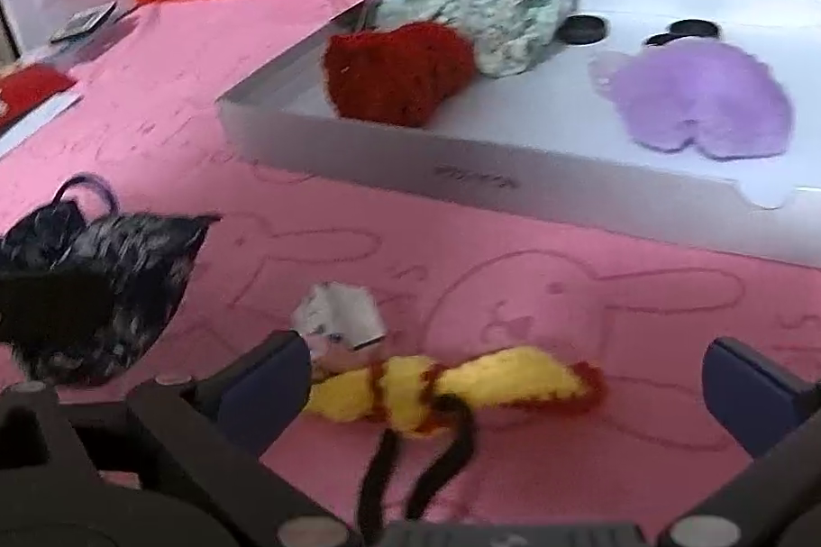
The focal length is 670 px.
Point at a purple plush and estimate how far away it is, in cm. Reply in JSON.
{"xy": [701, 92], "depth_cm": 27.4}
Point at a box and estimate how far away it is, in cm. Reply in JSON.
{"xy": [576, 173], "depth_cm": 24.5}
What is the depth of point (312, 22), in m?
0.503
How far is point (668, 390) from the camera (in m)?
0.188
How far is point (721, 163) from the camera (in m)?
0.276
